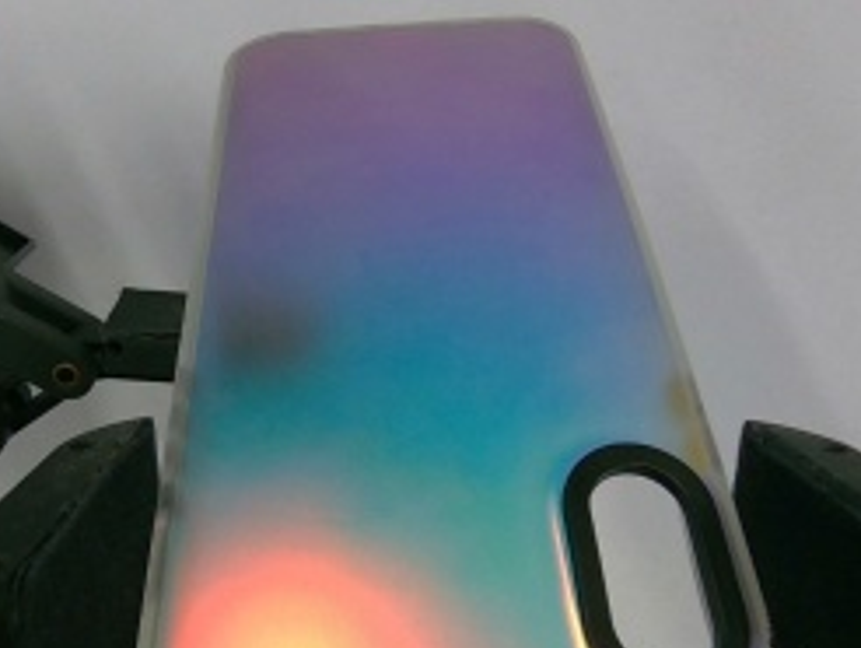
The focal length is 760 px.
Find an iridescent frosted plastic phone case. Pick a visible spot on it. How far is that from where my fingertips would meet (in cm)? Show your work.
Where the fingertips would meet: pixel (436, 459), depth ≈ 11.2 cm
Iridescent frosted plastic phone case: pixel (435, 373), depth ≈ 9.2 cm
Forward = object depth - fingertip depth = 9.2 - 11.2 = -2.0 cm
Right of the fingertips ≈ -0.2 cm
Down from the fingertips ≈ -1.2 cm
Straight-line distance = √(forward² + right² + down²) = √((-2.0)² + (-0.2)² + (-1.2)²) = 2.3 cm
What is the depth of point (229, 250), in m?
0.106
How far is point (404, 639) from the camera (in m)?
0.076
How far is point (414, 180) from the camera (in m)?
0.119
